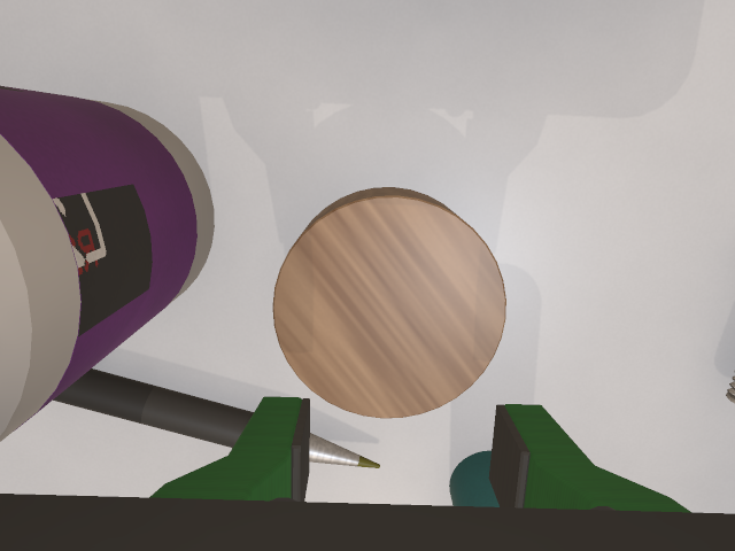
viewer distance to the pen at (x=182, y=413) (cm):
14.5
3D distance between the pen at (x=182, y=413) and the cylinder at (x=388, y=304) (cm):
6.7
viewer distance to the cylinder at (x=388, y=304) (cm):
12.3
the spot at pixel (x=92, y=374) depth estimate (cm):
14.5
the spot at pixel (x=301, y=230) depth estimate (cm):
14.2
the spot at pixel (x=495, y=229) depth from viewpoint (cm):
14.2
